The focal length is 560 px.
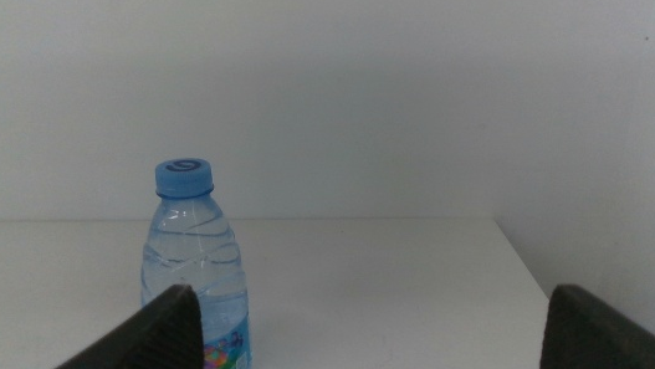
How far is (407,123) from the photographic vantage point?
2.003ft

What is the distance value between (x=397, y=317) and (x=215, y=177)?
0.27 meters

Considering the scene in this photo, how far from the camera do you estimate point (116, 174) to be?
62.3cm

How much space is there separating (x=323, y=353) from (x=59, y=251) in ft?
1.04

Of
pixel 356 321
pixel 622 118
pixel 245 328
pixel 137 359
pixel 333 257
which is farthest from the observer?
pixel 622 118

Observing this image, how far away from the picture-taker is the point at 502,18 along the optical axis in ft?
1.88

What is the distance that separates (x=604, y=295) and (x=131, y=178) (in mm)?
573

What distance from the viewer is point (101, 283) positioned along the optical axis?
0.52 m

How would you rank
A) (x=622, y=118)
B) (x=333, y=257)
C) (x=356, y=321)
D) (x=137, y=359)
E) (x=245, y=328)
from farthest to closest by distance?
(x=622, y=118)
(x=333, y=257)
(x=356, y=321)
(x=245, y=328)
(x=137, y=359)

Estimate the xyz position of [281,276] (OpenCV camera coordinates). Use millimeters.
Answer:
(-43, 87, 531)

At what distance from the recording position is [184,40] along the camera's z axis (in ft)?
1.87

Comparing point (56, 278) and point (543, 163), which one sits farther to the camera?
point (543, 163)

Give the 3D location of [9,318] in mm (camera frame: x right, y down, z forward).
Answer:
(-259, 109, 465)

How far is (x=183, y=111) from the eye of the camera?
599 mm

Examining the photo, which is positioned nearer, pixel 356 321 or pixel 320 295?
pixel 356 321

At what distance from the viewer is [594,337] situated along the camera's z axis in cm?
9.6

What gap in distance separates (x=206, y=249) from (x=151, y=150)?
0.32 m

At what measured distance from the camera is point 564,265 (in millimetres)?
683

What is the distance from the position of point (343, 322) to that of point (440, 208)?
24.0 centimetres

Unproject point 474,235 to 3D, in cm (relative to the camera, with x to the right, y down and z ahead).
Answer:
(16.1, 5.6, 61.3)

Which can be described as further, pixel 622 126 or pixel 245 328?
pixel 622 126

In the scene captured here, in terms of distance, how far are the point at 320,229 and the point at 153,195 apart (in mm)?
191

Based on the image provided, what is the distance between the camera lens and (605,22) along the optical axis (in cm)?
57.6
